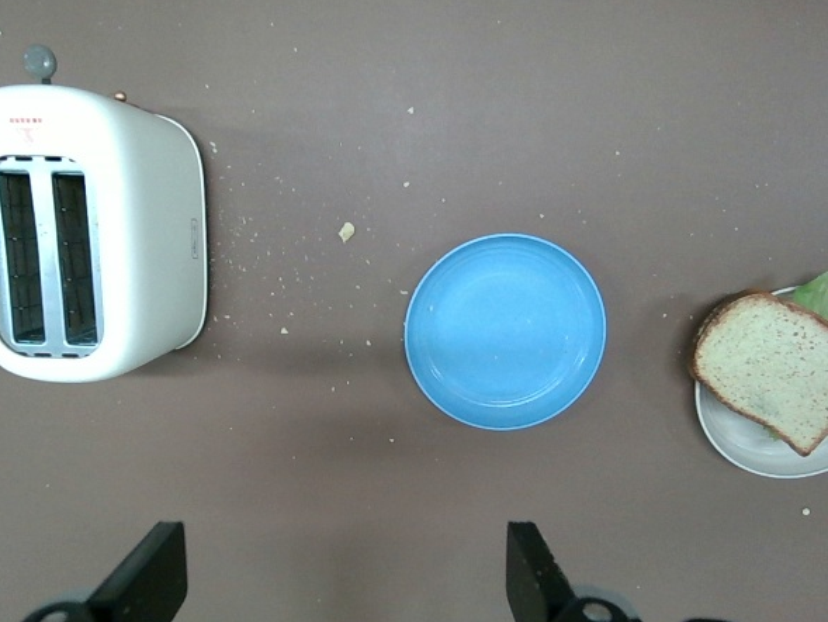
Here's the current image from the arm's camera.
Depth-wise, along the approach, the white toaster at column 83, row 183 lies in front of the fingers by 0.270 metres.
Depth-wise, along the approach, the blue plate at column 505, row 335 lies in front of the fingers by 0.401 metres.
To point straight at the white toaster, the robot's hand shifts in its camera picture up.
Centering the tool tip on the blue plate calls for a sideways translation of 0.136 metres right.
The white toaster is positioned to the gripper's left.
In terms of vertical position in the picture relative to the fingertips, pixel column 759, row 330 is further up.
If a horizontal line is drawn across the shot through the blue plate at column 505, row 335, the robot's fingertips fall below it.
